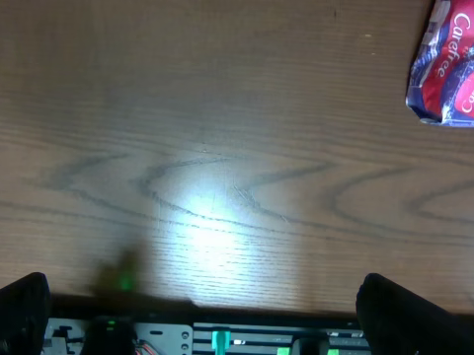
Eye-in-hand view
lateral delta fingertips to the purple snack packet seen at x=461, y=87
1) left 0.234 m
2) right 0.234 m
2
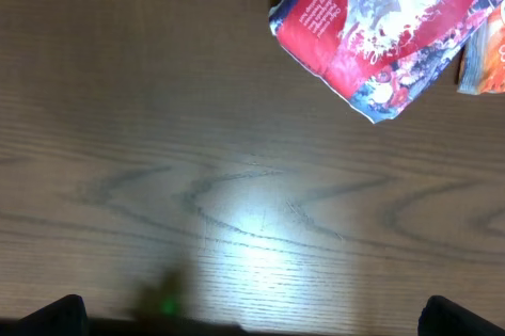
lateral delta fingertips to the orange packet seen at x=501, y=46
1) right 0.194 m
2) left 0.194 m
1
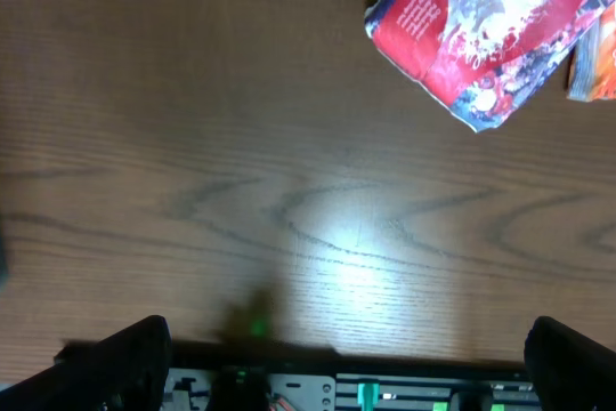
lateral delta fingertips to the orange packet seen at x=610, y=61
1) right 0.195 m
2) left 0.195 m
1
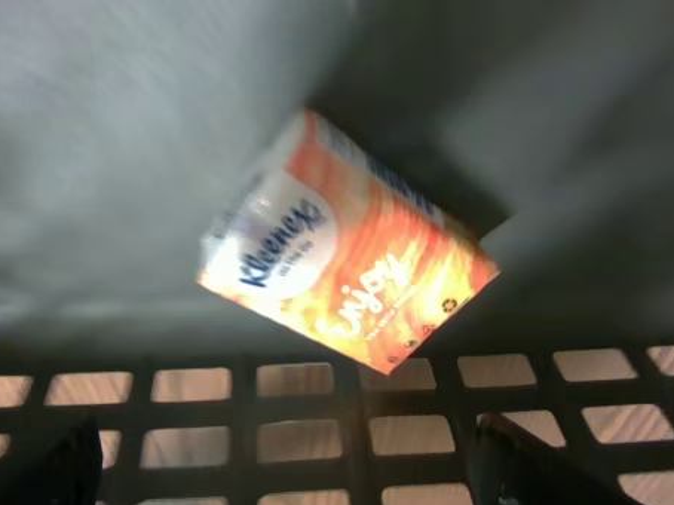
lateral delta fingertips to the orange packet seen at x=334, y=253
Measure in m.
right 0.013 m
